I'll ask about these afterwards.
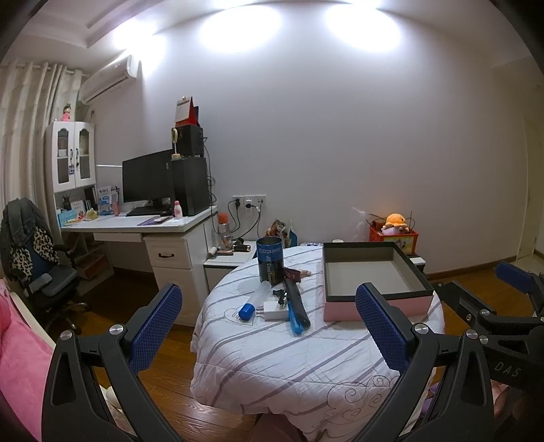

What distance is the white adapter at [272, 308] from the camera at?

Around 39.5cm.

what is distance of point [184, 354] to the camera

Around 102.3cm.

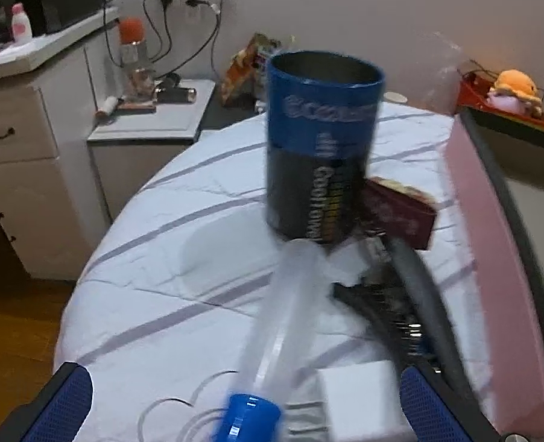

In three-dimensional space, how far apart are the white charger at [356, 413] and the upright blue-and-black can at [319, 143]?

Around 13.4cm.

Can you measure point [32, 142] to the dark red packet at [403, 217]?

Around 83.4cm.

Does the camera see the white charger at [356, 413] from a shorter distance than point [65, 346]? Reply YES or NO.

YES.

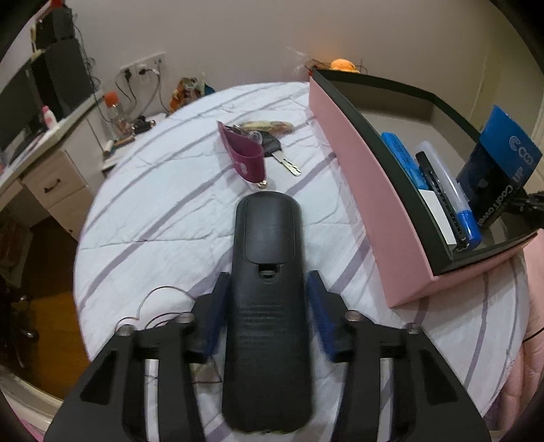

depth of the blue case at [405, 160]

Around 16.6cm.

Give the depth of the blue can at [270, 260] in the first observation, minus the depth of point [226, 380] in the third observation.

42.8cm.

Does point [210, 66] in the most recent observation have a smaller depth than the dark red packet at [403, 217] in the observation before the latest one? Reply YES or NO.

NO.

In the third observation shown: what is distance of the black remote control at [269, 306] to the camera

Around 9.7cm.

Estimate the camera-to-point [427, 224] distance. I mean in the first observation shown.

Around 136.4cm.

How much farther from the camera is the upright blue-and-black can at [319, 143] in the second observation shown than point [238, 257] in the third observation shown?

7.8cm.

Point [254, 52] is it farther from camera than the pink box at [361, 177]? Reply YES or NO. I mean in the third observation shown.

YES.

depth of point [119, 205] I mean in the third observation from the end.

Around 168.8cm.

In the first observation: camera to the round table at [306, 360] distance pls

Around 27.8cm.

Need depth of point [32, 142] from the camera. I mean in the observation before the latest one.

Around 72.7cm.

